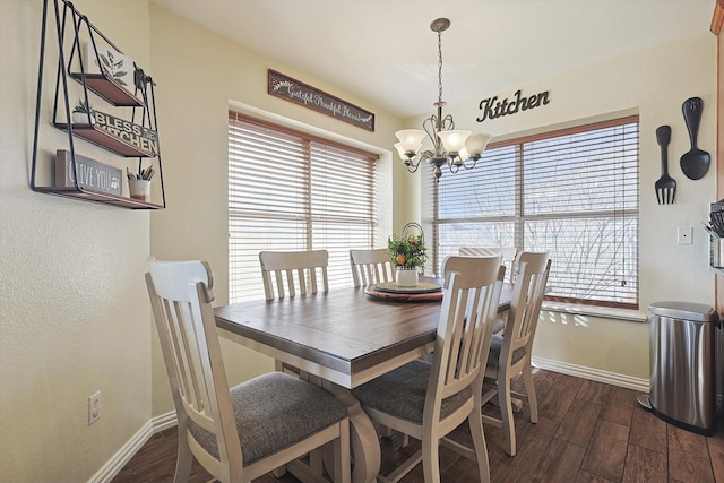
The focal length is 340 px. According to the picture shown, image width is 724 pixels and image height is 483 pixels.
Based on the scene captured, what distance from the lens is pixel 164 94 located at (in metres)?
2.06

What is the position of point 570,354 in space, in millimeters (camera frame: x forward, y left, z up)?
(2844, -1743, -945)

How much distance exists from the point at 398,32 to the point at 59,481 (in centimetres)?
292

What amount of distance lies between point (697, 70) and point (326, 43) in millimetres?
2545

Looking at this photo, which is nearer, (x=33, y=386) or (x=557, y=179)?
(x=33, y=386)

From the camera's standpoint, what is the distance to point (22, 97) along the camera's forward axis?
1188 mm

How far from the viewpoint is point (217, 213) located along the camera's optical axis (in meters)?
2.35

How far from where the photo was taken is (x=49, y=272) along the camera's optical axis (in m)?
1.30

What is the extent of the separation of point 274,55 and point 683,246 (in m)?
3.26

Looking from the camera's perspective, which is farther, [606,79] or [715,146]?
[606,79]

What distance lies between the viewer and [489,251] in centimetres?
289

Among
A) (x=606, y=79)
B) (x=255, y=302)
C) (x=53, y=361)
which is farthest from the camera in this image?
(x=606, y=79)

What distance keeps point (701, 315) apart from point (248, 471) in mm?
2479

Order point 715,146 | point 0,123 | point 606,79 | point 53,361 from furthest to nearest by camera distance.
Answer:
point 606,79, point 715,146, point 53,361, point 0,123

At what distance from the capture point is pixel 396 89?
3.21 m

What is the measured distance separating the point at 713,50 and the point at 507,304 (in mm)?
2294

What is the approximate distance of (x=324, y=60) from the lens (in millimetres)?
2682

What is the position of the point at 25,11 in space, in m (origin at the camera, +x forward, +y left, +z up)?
(1.19, 1.18, 0.80)

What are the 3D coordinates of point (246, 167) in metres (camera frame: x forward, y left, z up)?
(2.68, 0.91, 0.58)

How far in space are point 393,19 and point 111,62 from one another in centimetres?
159

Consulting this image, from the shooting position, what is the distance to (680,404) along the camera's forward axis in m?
2.01

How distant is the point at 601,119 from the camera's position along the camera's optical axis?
9.06ft
